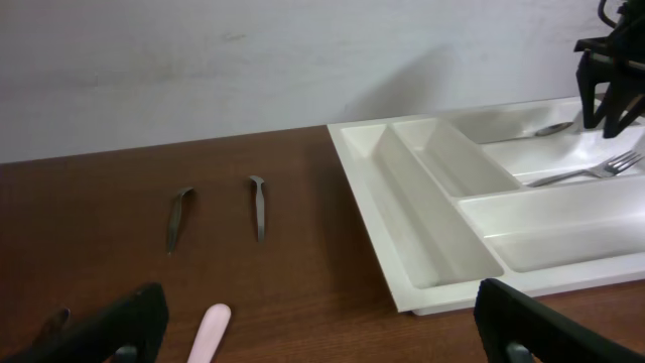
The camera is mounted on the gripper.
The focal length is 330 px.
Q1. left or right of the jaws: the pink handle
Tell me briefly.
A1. Left for the pink handle.

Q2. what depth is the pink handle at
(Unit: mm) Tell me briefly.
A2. Somewhere near 272 mm.

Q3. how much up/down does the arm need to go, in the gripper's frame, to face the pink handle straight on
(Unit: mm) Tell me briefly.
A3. Just 154 mm down.

